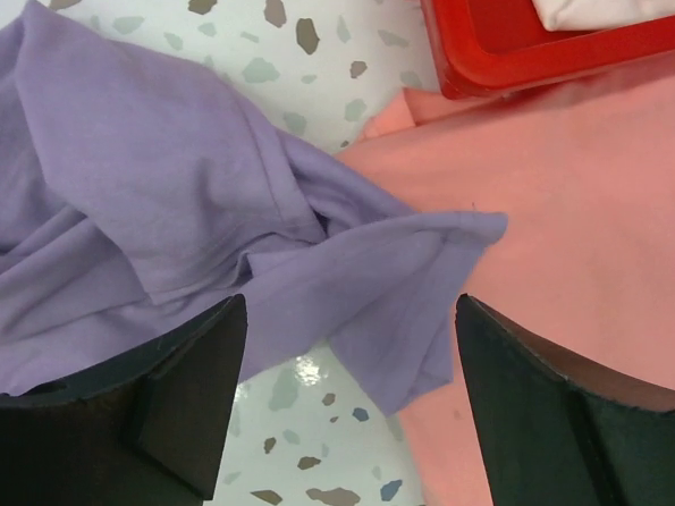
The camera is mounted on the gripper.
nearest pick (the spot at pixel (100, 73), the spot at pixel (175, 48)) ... The spot at pixel (100, 73).
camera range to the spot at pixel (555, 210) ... 22.5 centimeters.
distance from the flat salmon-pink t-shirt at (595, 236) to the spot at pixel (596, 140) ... 5.0 centimeters.
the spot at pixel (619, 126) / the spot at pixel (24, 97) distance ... 28.3 centimeters.
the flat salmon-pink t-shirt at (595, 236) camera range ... 22.6 centimeters.
